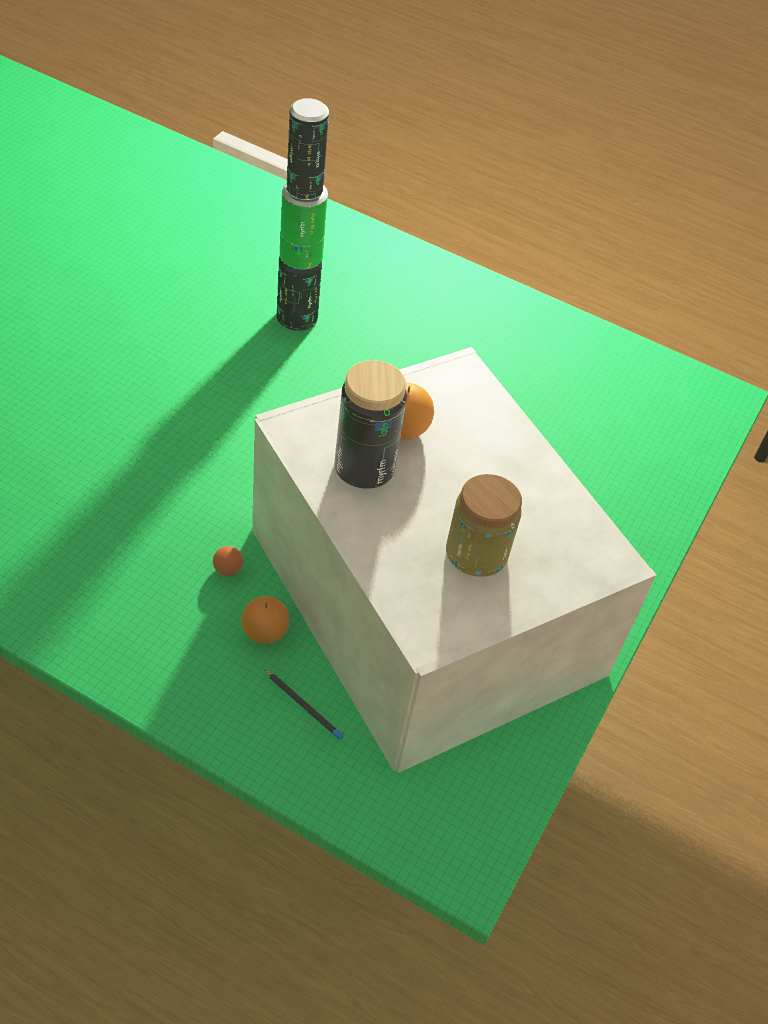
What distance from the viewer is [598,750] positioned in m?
2.335

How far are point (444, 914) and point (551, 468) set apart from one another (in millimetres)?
533

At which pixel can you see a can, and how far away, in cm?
(302, 230), 172.0 cm

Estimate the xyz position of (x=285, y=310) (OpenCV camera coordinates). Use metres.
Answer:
(-0.153, -0.313, 1.844)

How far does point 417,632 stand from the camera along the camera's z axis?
1273mm

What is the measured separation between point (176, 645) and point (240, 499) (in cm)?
25.1

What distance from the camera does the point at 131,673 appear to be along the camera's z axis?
57.36 inches

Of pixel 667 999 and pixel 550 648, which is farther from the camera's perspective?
pixel 667 999

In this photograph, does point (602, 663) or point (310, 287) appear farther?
point (310, 287)

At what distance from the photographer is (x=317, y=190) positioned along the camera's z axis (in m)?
1.680

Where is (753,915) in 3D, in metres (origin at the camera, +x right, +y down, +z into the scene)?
(0.671, 0.733, 2.153)

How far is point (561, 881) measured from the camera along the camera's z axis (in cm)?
215.7

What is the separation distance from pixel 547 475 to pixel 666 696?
1.146 meters

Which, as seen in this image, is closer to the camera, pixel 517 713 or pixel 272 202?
pixel 517 713

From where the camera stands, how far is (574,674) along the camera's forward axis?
1.459 metres

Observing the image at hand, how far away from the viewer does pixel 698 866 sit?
220.2 cm

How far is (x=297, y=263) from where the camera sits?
1.767 meters

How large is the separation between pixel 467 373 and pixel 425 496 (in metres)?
0.221
